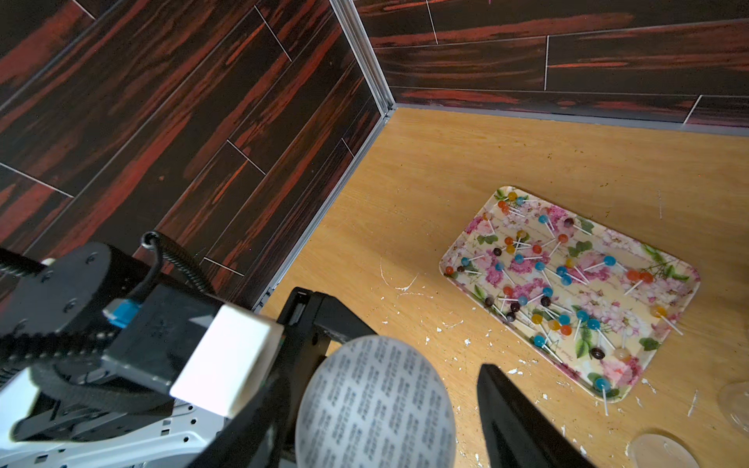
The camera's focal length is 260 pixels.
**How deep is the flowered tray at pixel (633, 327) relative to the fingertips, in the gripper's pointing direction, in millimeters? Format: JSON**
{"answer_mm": 204}

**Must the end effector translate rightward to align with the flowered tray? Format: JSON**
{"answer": true}

